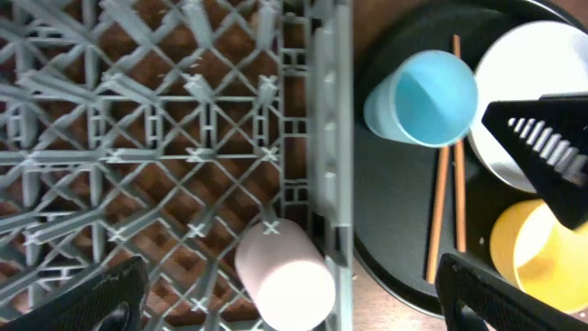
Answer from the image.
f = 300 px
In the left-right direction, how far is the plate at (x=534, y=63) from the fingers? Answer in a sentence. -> Centering the tool tip on the plate at (x=534, y=63) calls for a sideways translation of 27.8 cm to the right.
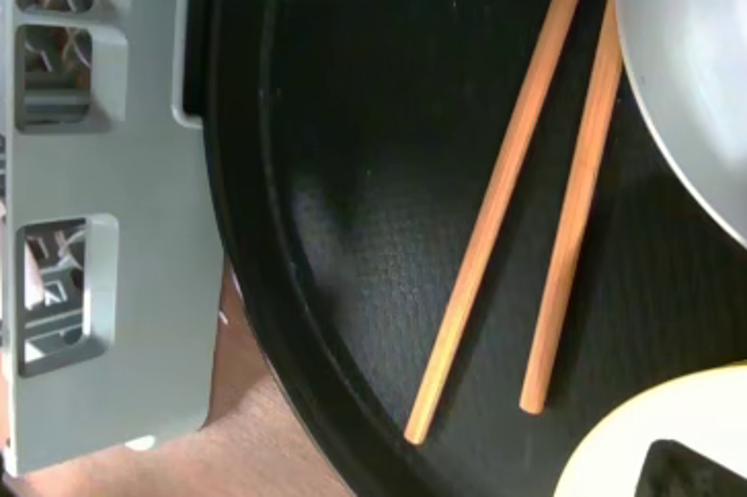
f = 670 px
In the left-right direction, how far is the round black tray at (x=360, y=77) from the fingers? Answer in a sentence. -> Centering the tool tip on the round black tray at (x=360, y=77) calls for a sideways translation of 1.5 cm to the right.
